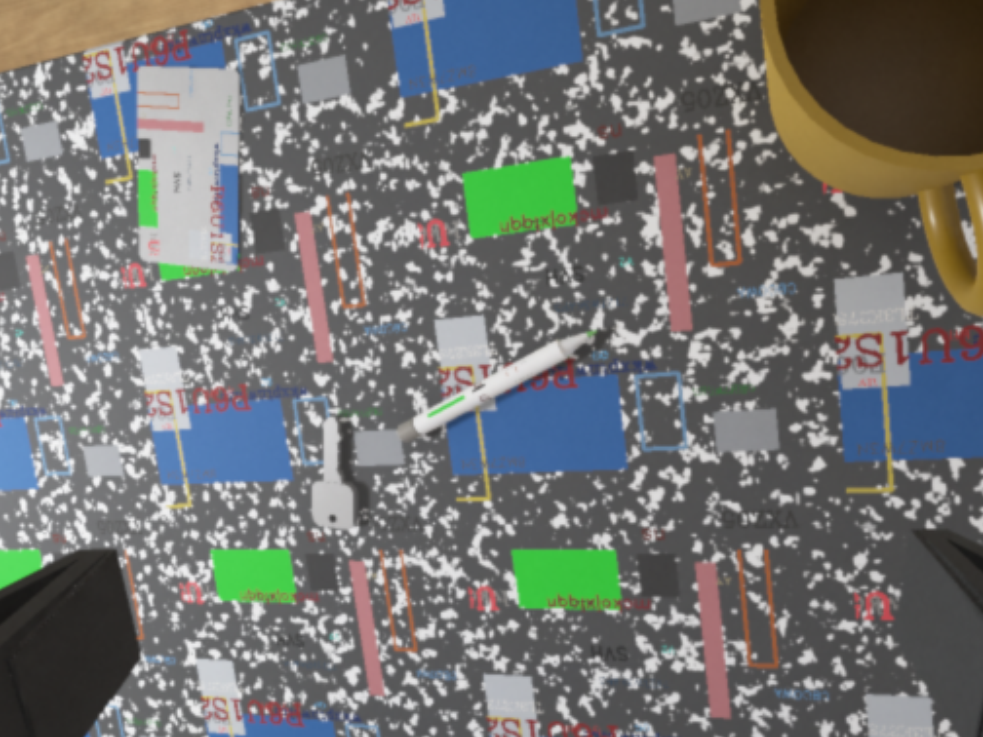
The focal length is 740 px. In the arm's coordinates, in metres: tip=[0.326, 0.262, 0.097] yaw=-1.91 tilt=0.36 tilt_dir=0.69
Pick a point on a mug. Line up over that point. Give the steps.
Mug: pixel (964, 39)
Spot straight below the gripper: (694, 360)
Error right in the image ~ 0.084 m
Error up in the image ~ 0.106 m
Image right, in the arm's axes = (cos(yaw), sin(yaw)) = (cos(-1.91), sin(-1.91)) = (-0.333, -0.943)
Image up, in the arm's axes = (-sin(yaw), cos(yaw)) = (0.943, -0.333)
Move = error right * image right + error up * image up = 0.084 * (-0.333, -0.943) + 0.106 * (0.943, -0.333) = (0.072, -0.115) m
New position = tip + move = (0.326, 0.262) + (0.072, -0.115) = (0.398, 0.147) m
Length of the move = sqrt(0.072**2 + (-0.115)**2) = 0.136 m
Already lined up (within 0.02 m)? 0.136 >= 0.02, so no
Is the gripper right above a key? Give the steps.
Key: pixel (334, 484)
Spot straight below the gripper: (694, 360)
Error right in the image ~ -0.156 m
Error up in the image ~ -0.058 m
Image right, in the arm's axes = (cos(yaw), sin(yaw)) = (cos(-1.91), sin(-1.91)) = (-0.333, -0.943)
Image up, in the arm's axes = (-sin(yaw), cos(yaw)) = (0.943, -0.333)
Move = error right * image right + error up * image up = -0.156 * (-0.333, -0.943) + (-0.058) * (0.943, -0.333) = (-0.003, 0.166) m
New position = tip + move = (0.326, 0.262) + (-0.003, 0.166) = (0.323, 0.428) m
Length of the move = sqrt((-0.003)**2 + 0.166**2) = 0.166 m
Lined up (within 0.02 m)? 0.166 >= 0.02, so no
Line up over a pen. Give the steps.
Pen: pixel (490, 387)
Spot straight below the gripper: (694, 360)
Error right in the image ~ -0.079 m
Error up in the image ~ -0.011 m
Image right, in the arm's axes = (cos(yaw), sin(yaw)) = (cos(-1.91), sin(-1.91)) = (-0.333, -0.943)
Image up, in the arm's axes = (-sin(yaw), cos(yaw)) = (0.943, -0.333)
Move = error right * image right + error up * image up = -0.079 * (-0.333, -0.943) + (-0.011) * (0.943, -0.333) = (0.016, 0.078) m
New position = tip + move = (0.326, 0.262) + (0.016, 0.078) = (0.342, 0.340) m
Length of the move = sqrt(0.016**2 + 0.078**2) = 0.080 m
Already lined up (within 0.02 m)? 0.080 >= 0.02, so no
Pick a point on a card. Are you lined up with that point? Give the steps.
Card: pixel (190, 166)
Spot straight below the gripper: (694, 360)
Error right in the image ~ -0.222 m
Error up in the image ~ 0.082 m
Image right, in the arm's axes = (cos(yaw), sin(yaw)) = (cos(-1.91), sin(-1.91)) = (-0.333, -0.943)
Image up, in the arm's axes = (-sin(yaw), cos(yaw)) = (0.943, -0.333)
Move = error right * image right + error up * image up = -0.222 * (-0.333, -0.943) + 0.082 * (0.943, -0.333) = (0.151, 0.182) m
New position = tip + move = (0.326, 0.262) + (0.151, 0.182) = (0.477, 0.444) m
Length of the move = sqrt(0.151**2 + 0.182**2) = 0.236 m
Lined up (within 0.02 m)? 0.236 >= 0.02, so no
